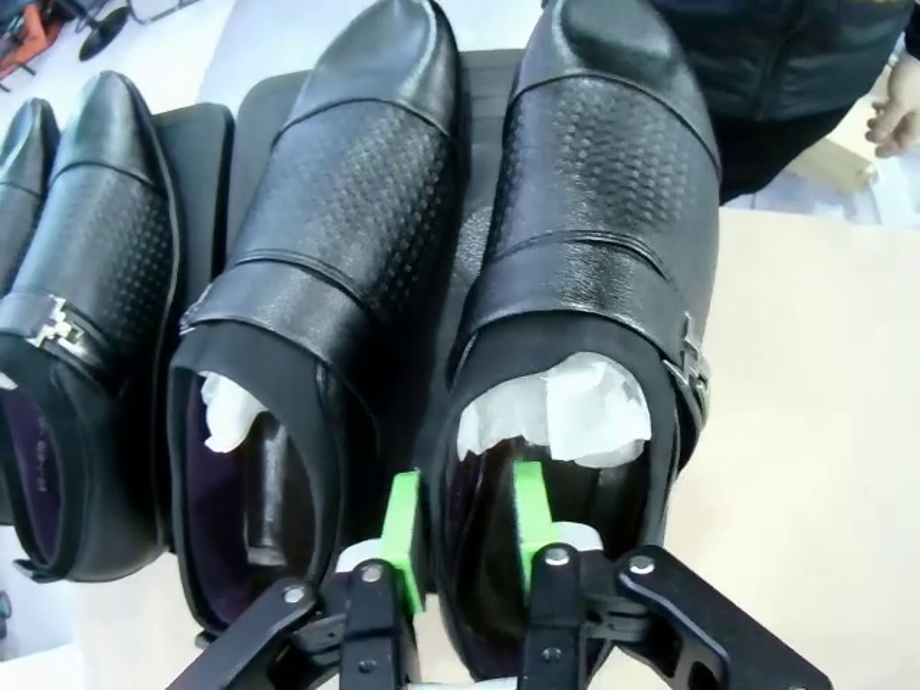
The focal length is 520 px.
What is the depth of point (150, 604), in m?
0.324
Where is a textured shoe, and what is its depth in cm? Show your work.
Pixel: (598, 266)
Edges: (463, 321), (702, 365)
Apparent span = √((702 - 463)² + (365 - 321)²) = 243 px
Actual span ≈ 7.0 cm
Distance = focal length · actual span / apparent span = 520 · 7.0 / 243 = 15.0 cm
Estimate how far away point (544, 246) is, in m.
0.144
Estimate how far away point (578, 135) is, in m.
0.158
